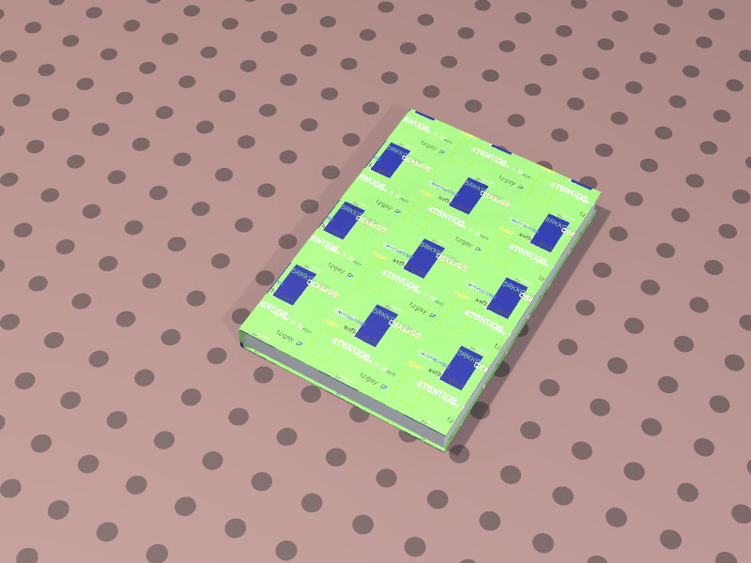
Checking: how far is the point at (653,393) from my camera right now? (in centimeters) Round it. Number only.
77
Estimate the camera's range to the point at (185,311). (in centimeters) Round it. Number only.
80
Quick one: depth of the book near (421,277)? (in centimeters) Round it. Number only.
79
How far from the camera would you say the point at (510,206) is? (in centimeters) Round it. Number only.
82
